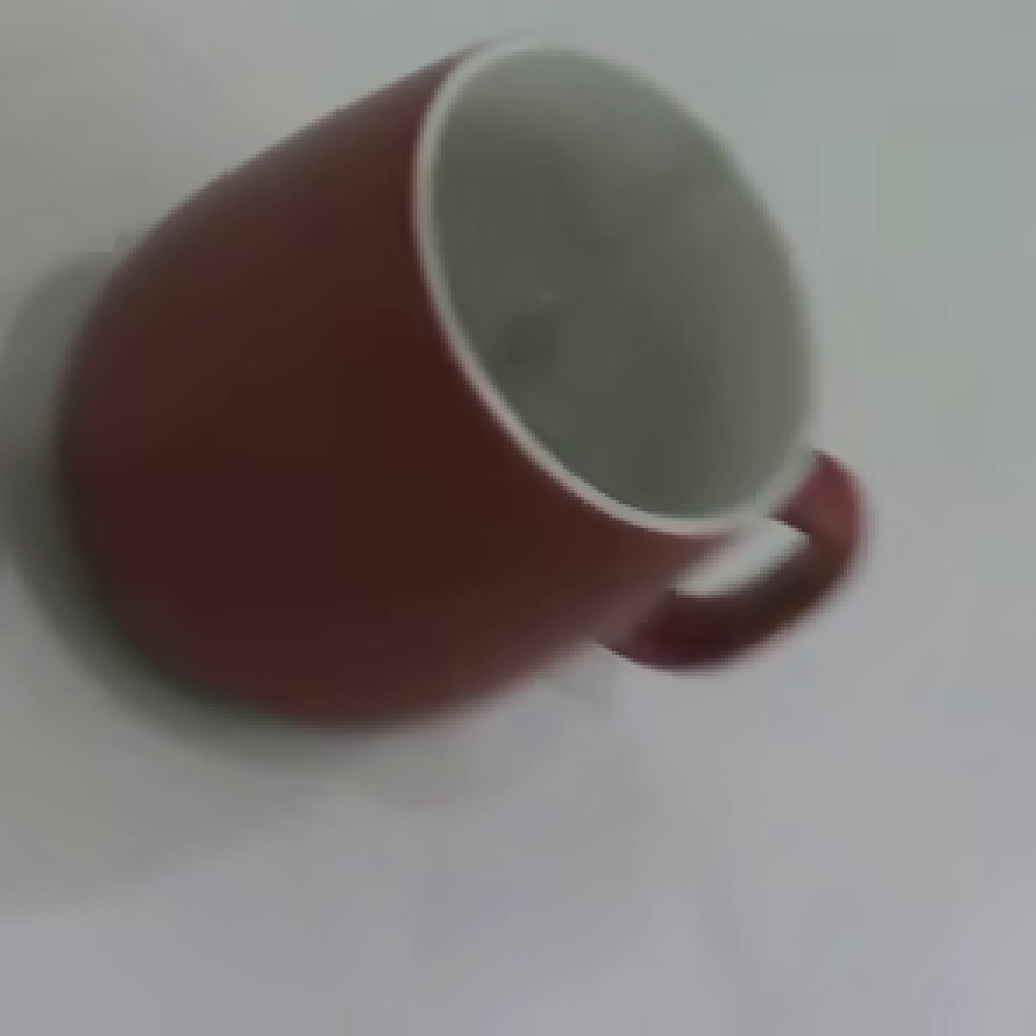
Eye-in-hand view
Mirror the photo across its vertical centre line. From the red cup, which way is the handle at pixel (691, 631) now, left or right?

left

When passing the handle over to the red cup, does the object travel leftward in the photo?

yes

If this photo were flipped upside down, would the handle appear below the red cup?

no

